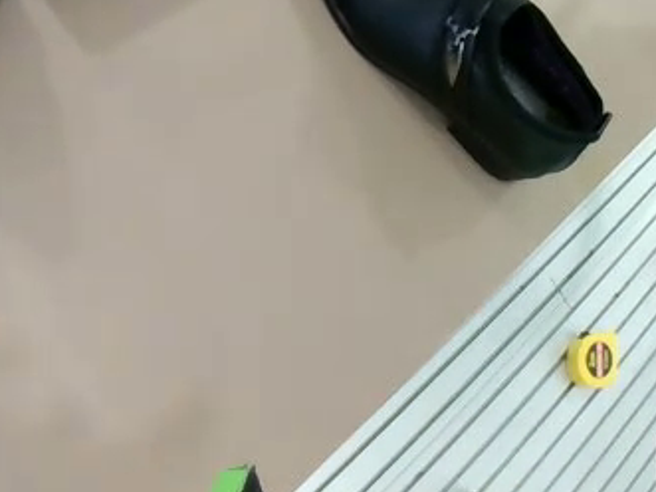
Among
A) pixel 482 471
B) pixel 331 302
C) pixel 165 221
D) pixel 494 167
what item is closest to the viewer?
pixel 165 221

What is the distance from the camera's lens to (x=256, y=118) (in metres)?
0.468

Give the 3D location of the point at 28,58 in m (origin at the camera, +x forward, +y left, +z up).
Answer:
(0.412, 0.188, 0.114)

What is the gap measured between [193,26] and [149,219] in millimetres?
130

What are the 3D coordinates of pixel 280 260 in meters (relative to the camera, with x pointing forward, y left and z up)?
(0.464, 0.031, -0.009)

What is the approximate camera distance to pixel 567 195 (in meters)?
0.568

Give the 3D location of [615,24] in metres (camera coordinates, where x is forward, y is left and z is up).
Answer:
(0.620, -0.265, 0.212)

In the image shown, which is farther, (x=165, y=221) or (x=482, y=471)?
(x=482, y=471)

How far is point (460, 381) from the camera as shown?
66.8cm

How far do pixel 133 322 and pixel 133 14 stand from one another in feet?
0.634

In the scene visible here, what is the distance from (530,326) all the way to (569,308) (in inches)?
2.28

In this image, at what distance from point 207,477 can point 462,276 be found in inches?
9.04

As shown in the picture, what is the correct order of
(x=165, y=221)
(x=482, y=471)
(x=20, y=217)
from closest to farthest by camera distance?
(x=20, y=217) → (x=165, y=221) → (x=482, y=471)

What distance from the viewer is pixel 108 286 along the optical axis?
1.372 feet

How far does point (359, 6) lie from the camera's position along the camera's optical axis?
48.2 cm

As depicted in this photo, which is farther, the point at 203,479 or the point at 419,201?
the point at 419,201

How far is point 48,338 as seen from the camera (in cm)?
40.0

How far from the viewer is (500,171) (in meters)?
0.519

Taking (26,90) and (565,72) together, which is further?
(565,72)

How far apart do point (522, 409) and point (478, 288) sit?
23.2 centimetres

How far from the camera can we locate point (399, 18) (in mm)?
469

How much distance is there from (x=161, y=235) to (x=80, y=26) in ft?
0.467

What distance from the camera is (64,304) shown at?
406 millimetres
